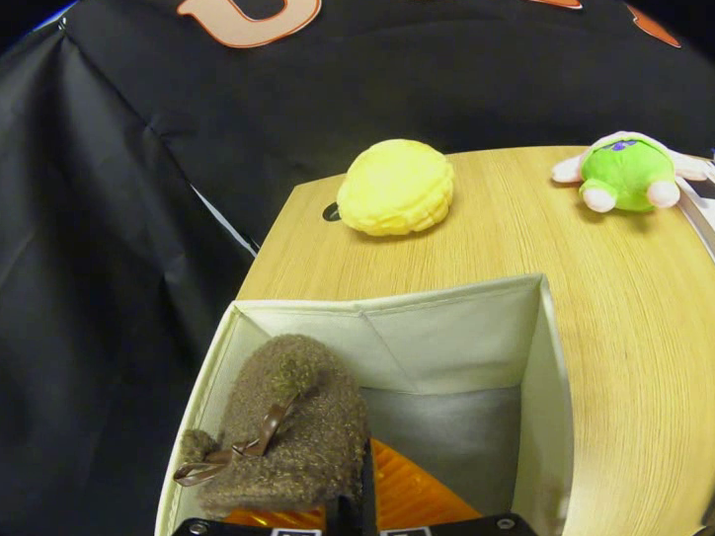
(1) If you stretched a string from the yellow round plush at (x=396, y=188) straight to the spot at pixel (x=497, y=218), how long would it be?
Solution: 14.3 cm
(2) Need depth of the yellow round plush at (x=396, y=188) from the camera.
Solution: 37.7 cm
(3) Which is further into the scene, the spot at pixel (x=447, y=375) or the spot at pixel (x=405, y=337)?
Solution: The spot at pixel (x=447, y=375)
